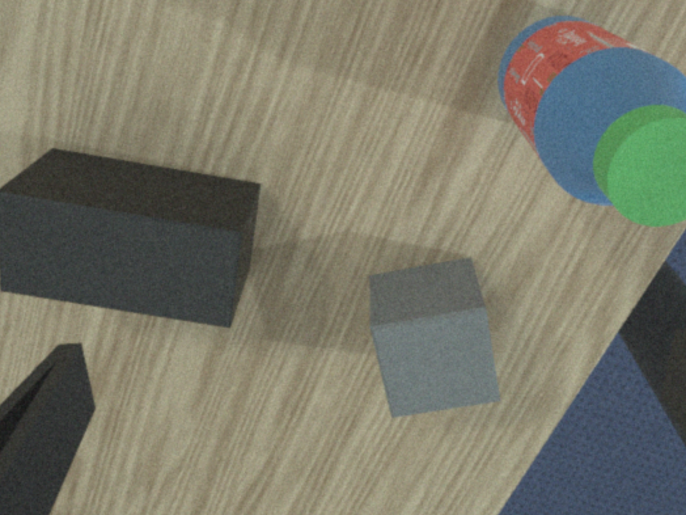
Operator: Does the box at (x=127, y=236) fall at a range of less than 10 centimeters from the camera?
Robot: no
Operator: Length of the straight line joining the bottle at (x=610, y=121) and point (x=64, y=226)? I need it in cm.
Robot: 19.6 centimeters
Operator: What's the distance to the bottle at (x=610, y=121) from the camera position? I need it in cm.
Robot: 19.5 centimeters
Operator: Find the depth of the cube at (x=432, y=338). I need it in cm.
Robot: 29.3 centimeters
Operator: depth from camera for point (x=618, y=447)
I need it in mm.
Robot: 1197 millimeters
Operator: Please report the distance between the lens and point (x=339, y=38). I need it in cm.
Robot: 28.7 centimeters
